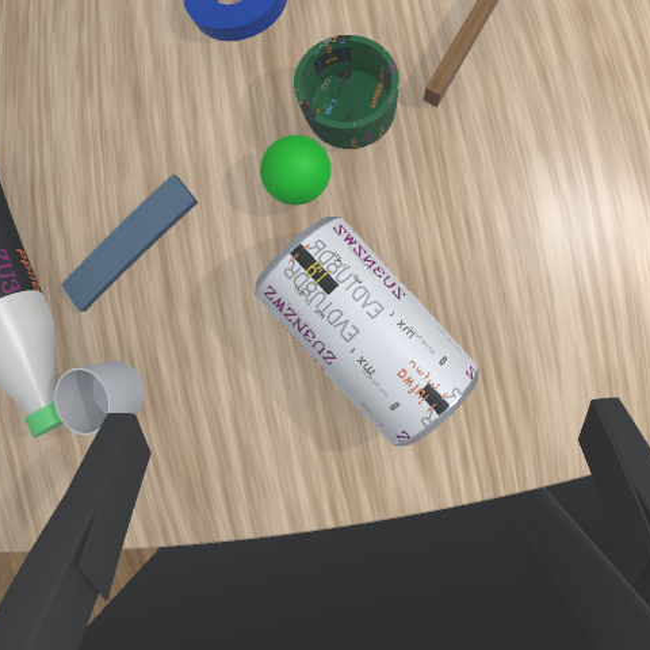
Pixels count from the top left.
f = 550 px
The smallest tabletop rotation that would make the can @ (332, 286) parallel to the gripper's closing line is 49°.
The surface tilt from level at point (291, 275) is 13°.
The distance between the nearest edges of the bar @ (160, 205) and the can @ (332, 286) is 75 mm.
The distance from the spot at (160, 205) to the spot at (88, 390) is 135 mm.
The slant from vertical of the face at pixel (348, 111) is 90°.
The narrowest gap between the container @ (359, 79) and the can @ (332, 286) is 50 mm.
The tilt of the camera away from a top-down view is 6°.
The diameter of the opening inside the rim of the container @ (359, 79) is 53 mm.
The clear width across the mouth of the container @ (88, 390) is 39 mm.
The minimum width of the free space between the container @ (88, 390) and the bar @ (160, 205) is 39 mm.
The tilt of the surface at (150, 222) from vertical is 90°.
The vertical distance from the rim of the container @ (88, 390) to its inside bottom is 47 mm.
